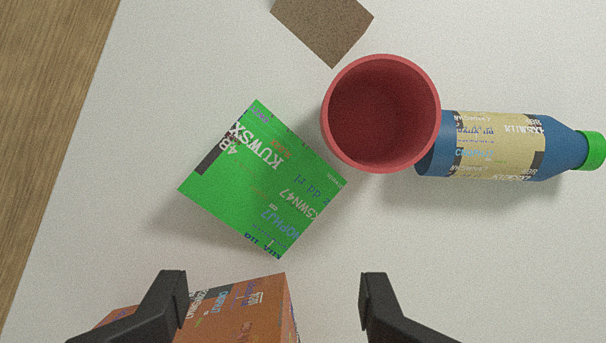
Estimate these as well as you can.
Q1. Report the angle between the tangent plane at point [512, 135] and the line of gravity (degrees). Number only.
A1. 74

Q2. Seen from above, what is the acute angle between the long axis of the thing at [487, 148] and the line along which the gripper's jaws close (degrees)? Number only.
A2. 2

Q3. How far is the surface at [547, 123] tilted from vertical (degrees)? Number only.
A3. 45

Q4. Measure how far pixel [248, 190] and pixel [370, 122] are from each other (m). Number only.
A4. 0.109

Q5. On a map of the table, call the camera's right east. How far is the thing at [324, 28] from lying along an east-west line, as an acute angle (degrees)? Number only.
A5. 42

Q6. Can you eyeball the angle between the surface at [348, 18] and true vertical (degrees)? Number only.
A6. 46

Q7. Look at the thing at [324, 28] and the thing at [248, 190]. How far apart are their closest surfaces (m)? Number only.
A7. 0.058

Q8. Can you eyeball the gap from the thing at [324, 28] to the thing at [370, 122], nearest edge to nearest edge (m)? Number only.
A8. 0.017

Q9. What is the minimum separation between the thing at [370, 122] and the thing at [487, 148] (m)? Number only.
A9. 0.008

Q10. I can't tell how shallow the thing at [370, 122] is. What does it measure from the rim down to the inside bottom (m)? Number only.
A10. 0.074

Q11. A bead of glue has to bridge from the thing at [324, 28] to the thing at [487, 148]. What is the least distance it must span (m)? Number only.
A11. 0.071

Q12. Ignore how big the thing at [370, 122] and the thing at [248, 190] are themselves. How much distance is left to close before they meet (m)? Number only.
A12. 0.009

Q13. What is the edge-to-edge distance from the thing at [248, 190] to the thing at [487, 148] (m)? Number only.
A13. 0.053

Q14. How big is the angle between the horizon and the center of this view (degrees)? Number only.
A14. 87

